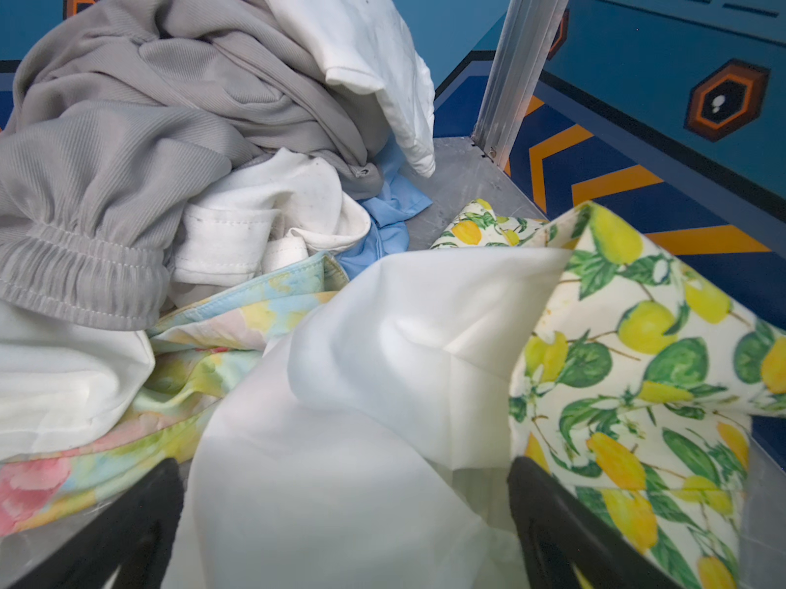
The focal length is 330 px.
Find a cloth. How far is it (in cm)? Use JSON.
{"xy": [210, 340], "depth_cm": 16.5}
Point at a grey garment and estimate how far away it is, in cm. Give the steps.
Pixel: (46, 224)
Opposite edges: (34, 310), (94, 101)
Apparent size = sqrt((94 - 34)**2 + (310 - 101)**2) = 217 px
Physical size ~ 8.3 cm
Distance = focal length * physical size / apparent size = 330 * 8.3 / 217 = 12.6 cm
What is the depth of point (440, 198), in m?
0.328
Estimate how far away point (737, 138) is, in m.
0.224
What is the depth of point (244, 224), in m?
0.152
